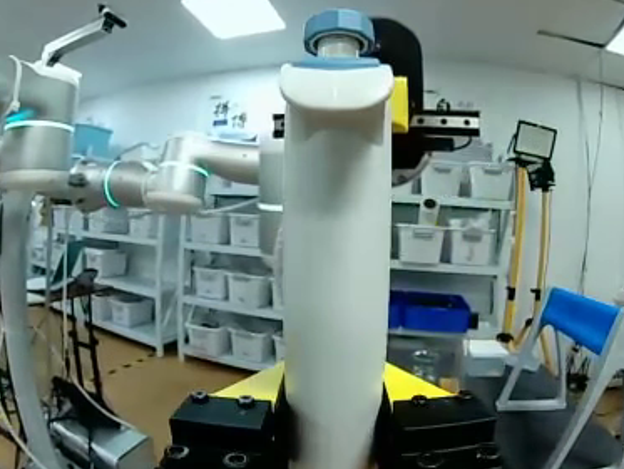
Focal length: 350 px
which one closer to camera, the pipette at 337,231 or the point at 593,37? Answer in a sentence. Measured from the camera, the closer of the pipette at 337,231 and the point at 593,37 is the pipette at 337,231.
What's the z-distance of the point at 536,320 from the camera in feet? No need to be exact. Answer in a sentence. From the viewpoint of this photo, the point at 536,320 is 2 ft away.
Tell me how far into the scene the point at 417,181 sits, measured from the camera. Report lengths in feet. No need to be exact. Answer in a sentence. Looking through the camera, the point at 417,181 is about 8 ft away.
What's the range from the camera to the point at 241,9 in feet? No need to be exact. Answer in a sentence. The z-distance from the camera to the point at 241,9 is 7 ft.
